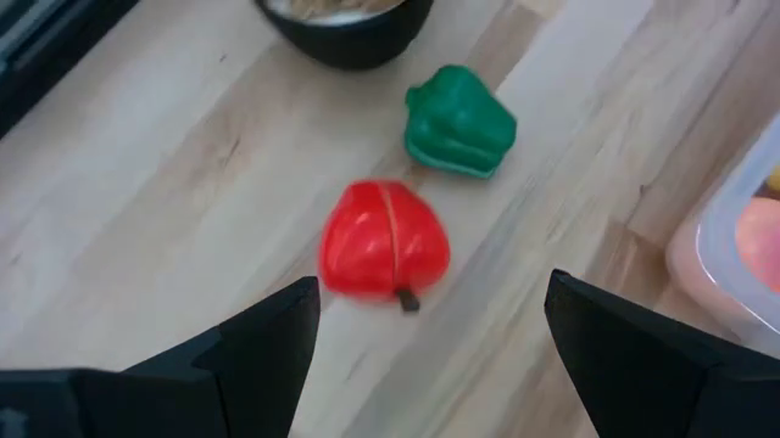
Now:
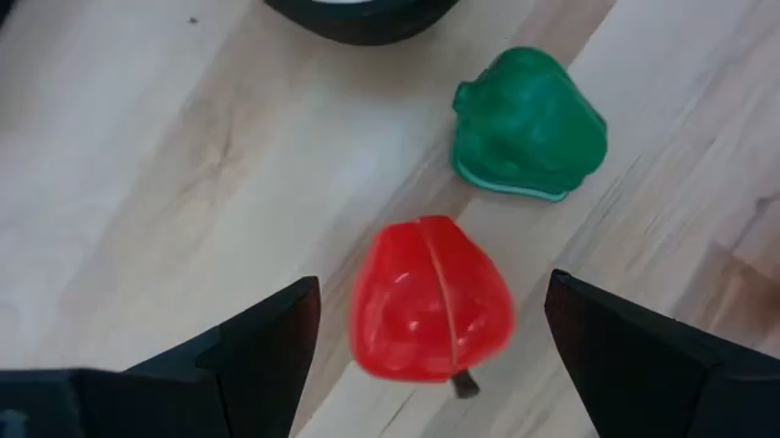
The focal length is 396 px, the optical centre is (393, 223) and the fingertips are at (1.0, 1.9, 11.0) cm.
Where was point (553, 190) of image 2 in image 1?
[482, 168]
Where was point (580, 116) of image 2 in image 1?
[494, 108]
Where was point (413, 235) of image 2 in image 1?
[372, 188]
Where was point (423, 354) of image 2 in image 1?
[372, 270]
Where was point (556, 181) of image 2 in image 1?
[482, 159]
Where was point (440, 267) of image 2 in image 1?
[390, 208]
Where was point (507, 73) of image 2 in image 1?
[441, 77]
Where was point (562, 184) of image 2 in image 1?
[487, 161]
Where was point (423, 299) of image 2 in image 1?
[375, 229]
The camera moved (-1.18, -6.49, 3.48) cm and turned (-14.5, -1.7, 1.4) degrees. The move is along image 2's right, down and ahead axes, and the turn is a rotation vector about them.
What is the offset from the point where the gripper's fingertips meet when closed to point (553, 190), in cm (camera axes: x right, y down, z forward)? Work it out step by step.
In image 1: (482, 168)
Lens distortion: small
Corrected for the turn = (482, 168) rotated by (14.5, 1.7, -1.4) degrees = (499, 56)
Disparity in y = 56 - 190 = -134 px
Pixels from centre = 56 - 223 = -167 px
Depth = (focal length * move down - pixels from centre * move ahead) / disparity = (396 * (-6.49) - (-167) * 3.48) / (-134) = (-2570.04 - (-581.16)) / (-134) = -1988.88 / (-134) = 14.8 cm
Right of the camera = (x - centre x) * depth / focal length = (553 - 393) * 14.8 / 396 = 6.0 cm
Down from the camera = (y - centre y) * depth / focal length = (190 - 223) * 14.8 / 396 = -1.2 cm
From the fingertips = (right, down, depth) - fingertips = (6.0, -1.2, 14.8) - (1.0, 1.9, 11.0) = (5.0, -3.1, 3.8) cm
Between the fingers? no
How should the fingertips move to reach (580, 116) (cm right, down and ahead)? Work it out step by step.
In image 1: (494, 108)
Lens distortion: small
Corrected for the turn = (494, 108) rotated by (14.5, 1.7, -1.4) degrees = (515, -17)
Disparity in y = -17 - 116 = -133 px
Pixels from centre = -17 - 223 = -240 px
Depth = (focal length * move down - pixels from centre * move ahead) / disparity = (396 * (-6.49) - (-240) * 3.48) / (-133) = (-2570.04 - (-835.2)) / (-133) = -1734.84 / (-133) = 13.0 cm
Right of the camera = (x - centre x) * depth / focal length = (580 - 393) * 13.0 / 396 = 6.1 cm
Down from the camera = (y - centre y) * depth / focal length = (116 - 223) * 13.0 / 396 = -3.5 cm
From the fingertips = (right, down, depth) - fingertips = (6.1, -3.5, 13.0) - (1.0, 1.9, 11.0) = (5.1, -5.4, 2.0) cm
Between the fingers? no
